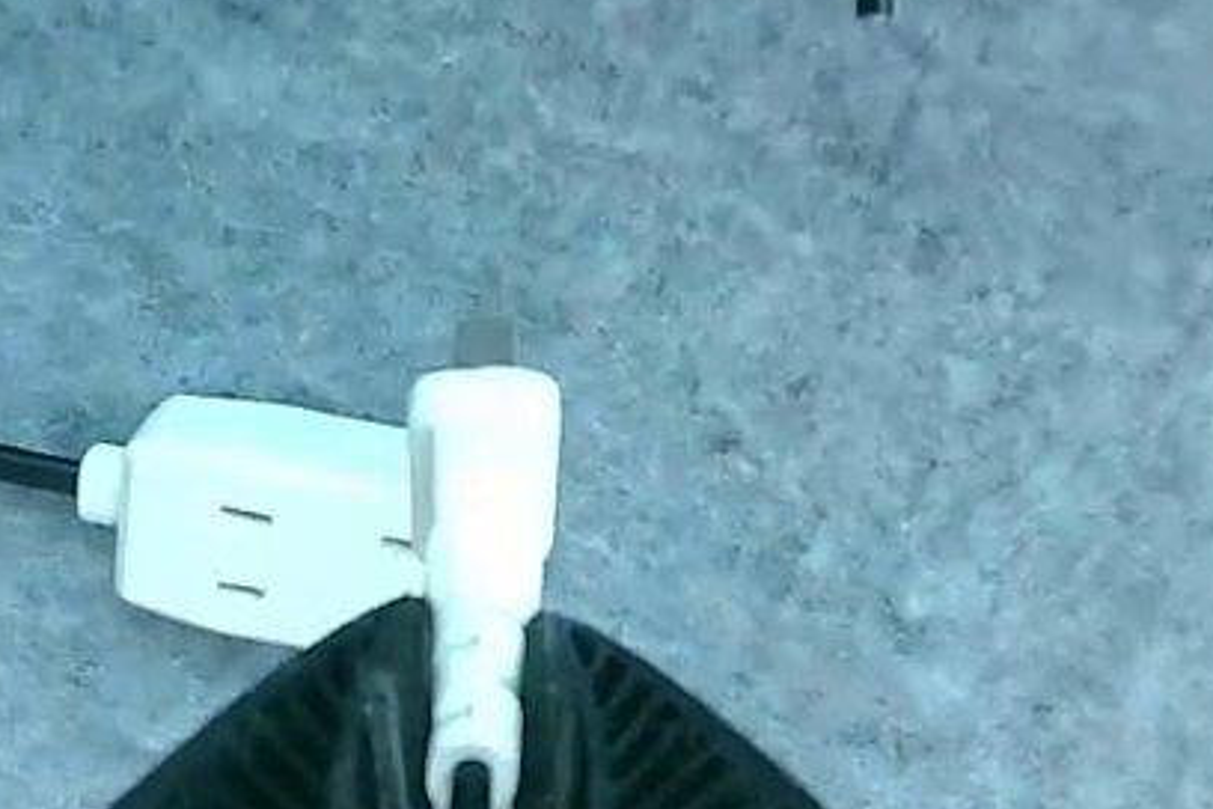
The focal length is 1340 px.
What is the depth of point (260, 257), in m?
0.187
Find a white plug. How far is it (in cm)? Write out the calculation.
Pixel: (260, 513)
Edge pixels: (229, 635), (272, 404)
Apparent span = √((272 - 229)² + (635 - 404)²) = 235 px
Real span ≈ 3.3 cm
Distance from the camera = focal length · real span / apparent span = 1340 · 3.3 / 235 = 18.8 cm
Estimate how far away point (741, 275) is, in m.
0.187
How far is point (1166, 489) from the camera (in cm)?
20.0
